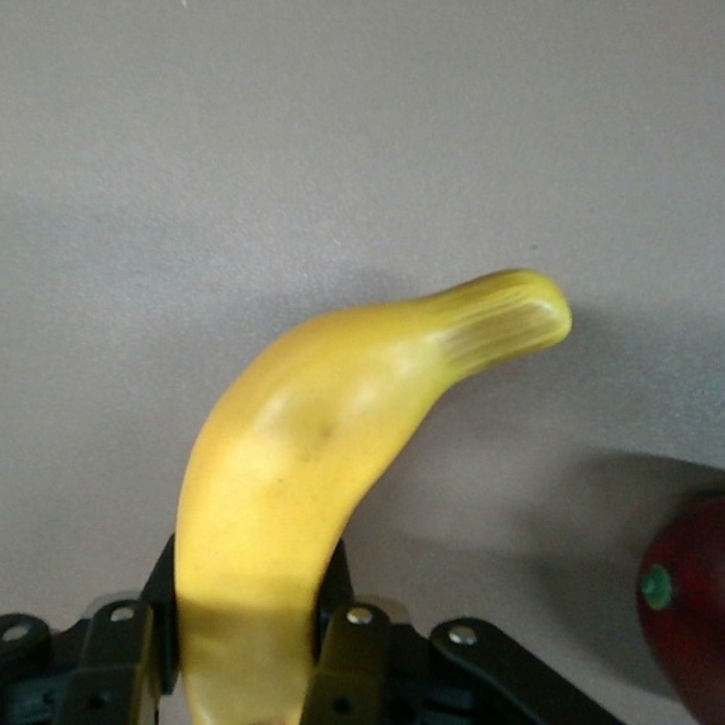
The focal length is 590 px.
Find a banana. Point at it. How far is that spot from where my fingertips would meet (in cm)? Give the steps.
Where the fingertips would meet: at (255, 590), depth ≈ 16.4 cm
Banana: at (292, 446), depth ≈ 11.5 cm
Ahead = object depth − fingertip depth = 11.5 − 16.4 = -4.9 cm
Right of the fingertips ≈ 1.0 cm
Down from the fingertips ≈ -4.7 cm
Straight-line distance = √(ahead² + right² + down²) = √((-4.9)² + 1.0² + (-4.7)²) = 6.9 cm
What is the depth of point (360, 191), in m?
0.164
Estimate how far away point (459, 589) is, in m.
0.167
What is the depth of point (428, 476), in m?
0.167
